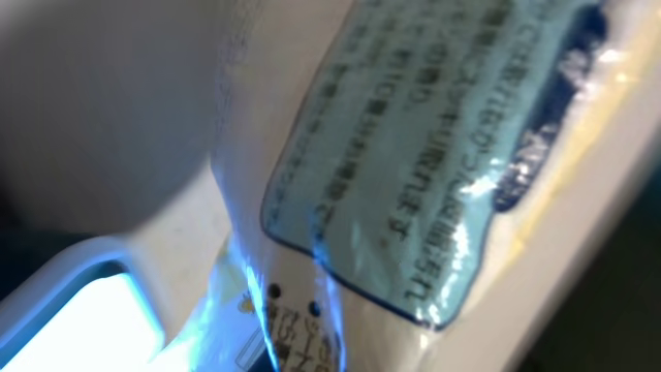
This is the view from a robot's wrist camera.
Relative to the camera, pixel column 94, row 103 sits at a depth of 15 cm.
Comparing how far pixel column 100, row 55 and pixel column 61, row 345 are from the camera, the farther is pixel column 100, row 55.
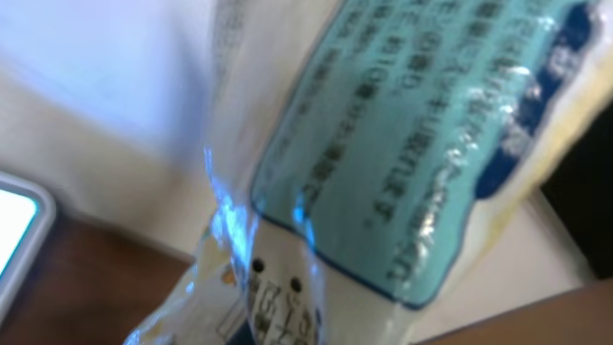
Relative to the camera, pixel column 142, row 54 sits at a depth of 23 cm.
Comparing how far pixel column 80, row 318 and pixel column 12, row 272 are from the camera, the farther is pixel column 80, row 318.
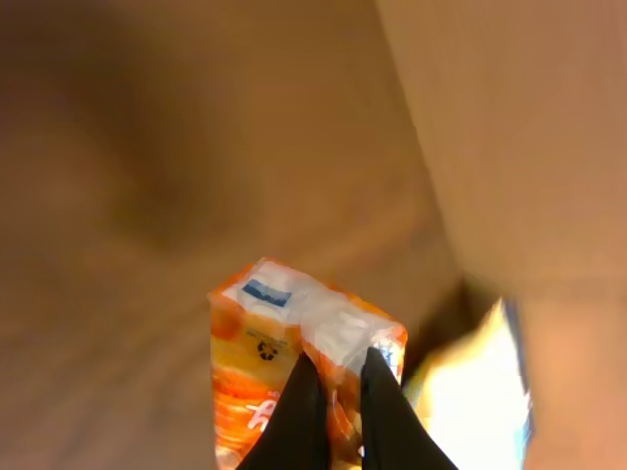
Relative to the camera, the orange pack seen at column 255, row 393 sits at a depth of 10 cm.
Comparing how far pixel column 481, row 448 and pixel column 38, row 252 are from the camera, the farther is pixel column 481, row 448.
